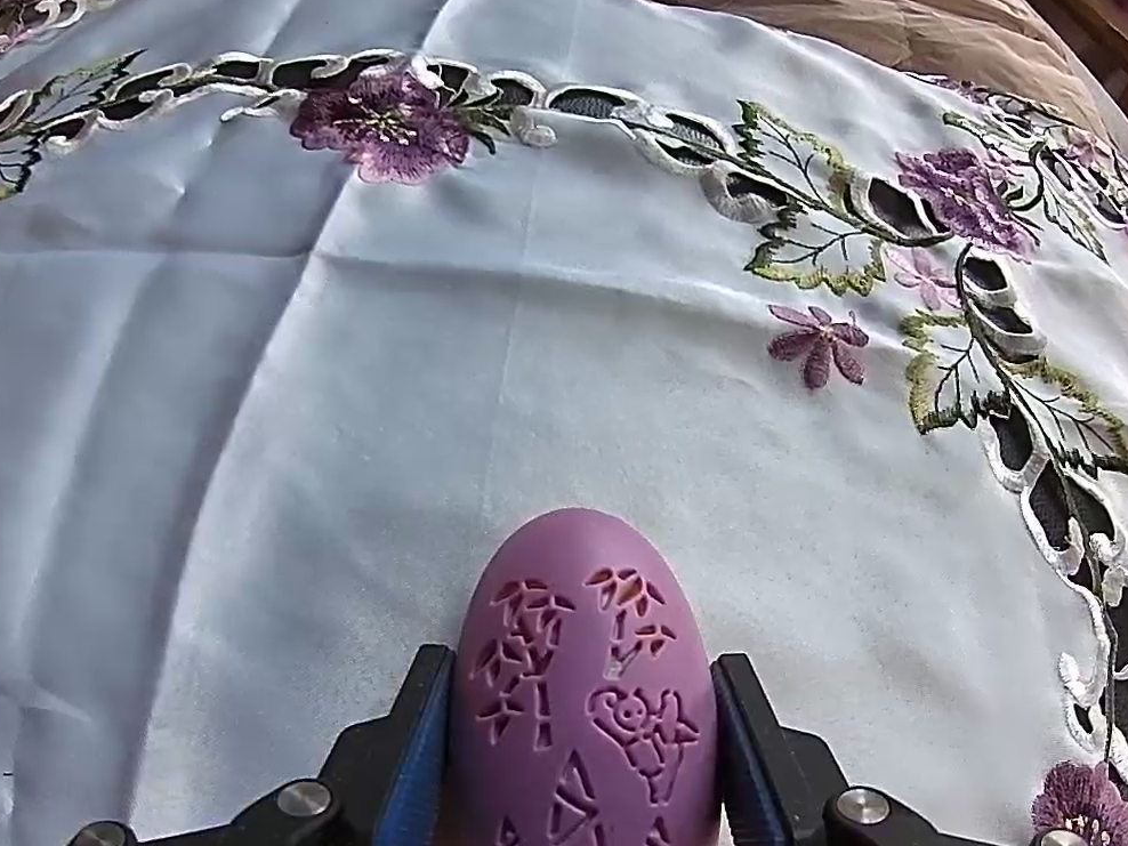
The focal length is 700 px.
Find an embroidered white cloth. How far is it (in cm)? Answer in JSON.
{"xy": [215, 296], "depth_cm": 14.8}
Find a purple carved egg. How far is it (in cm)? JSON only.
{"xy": [582, 760], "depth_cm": 9.1}
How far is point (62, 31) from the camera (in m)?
0.206
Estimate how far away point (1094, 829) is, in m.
0.118
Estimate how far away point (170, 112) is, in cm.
17.8
